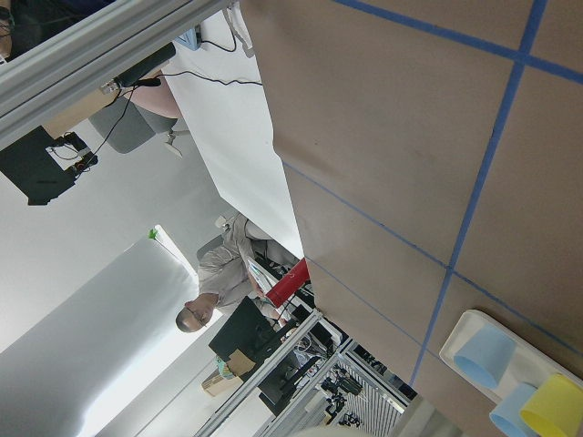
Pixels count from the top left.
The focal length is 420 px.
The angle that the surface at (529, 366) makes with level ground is 2 degrees.
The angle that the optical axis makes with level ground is 19 degrees.
